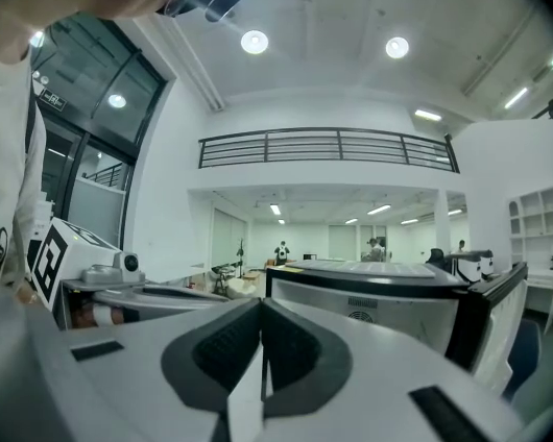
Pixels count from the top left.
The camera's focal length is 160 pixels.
What's the camera's distance to point (376, 106)? (Unit: meters)

From where the picture was taken, point (376, 106) is about 3.10 meters away.

Depth estimate for point (205, 204), please. (Unit: meters)

In camera coordinates, point (205, 204) has a depth of 3.79 meters.

Looking at this photo, what's the depth of point (124, 237)? (Unit: meters)

Point (124, 237) is at a depth of 1.78 meters.

does point (158, 117) sit closer to the lens than point (373, 230) does
True or false?

True

Of point (170, 157) and point (275, 274), is the latter farther from the camera? True or false?

False

How far would I have to move to get from point (376, 106) to point (275, 274) in a straight line? (Unit: meters)

Measured in 3D, the distance from point (376, 106) to point (275, 274) is 4.78 meters.

